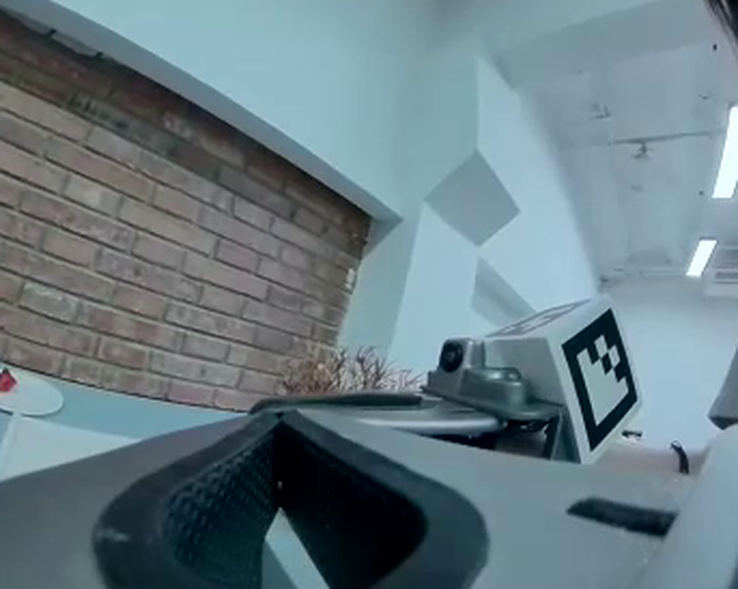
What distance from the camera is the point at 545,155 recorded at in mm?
2322

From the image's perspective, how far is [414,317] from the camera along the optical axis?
991mm

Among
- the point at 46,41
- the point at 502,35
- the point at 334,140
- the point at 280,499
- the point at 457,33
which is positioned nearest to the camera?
the point at 280,499

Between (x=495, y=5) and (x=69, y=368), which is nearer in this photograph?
(x=69, y=368)

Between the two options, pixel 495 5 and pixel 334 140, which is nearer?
pixel 334 140

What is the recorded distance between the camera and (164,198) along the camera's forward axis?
59.0 centimetres

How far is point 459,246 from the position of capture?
116.2cm

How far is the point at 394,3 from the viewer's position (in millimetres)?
979

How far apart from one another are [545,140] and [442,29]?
1.526 meters

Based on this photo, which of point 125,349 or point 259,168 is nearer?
point 125,349

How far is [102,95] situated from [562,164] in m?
3.380

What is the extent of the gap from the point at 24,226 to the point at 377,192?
87.7cm

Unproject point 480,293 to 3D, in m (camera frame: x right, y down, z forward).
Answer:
(0.612, 0.000, 1.830)

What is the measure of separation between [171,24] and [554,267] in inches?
106.21

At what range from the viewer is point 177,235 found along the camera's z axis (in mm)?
624

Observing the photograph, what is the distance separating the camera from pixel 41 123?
367 mm

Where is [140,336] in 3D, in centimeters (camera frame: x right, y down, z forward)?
(-47.9, 10.4, 58.3)

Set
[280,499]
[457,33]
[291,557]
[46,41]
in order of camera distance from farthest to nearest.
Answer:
[457,33] > [46,41] > [291,557] > [280,499]

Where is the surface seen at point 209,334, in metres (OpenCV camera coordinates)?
(-0.372, 0.103, 0.709)

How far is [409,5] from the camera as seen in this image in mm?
1052

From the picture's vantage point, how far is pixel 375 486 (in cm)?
7.2

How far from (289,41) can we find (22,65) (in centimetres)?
62.9

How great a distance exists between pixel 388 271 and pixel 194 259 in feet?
1.857
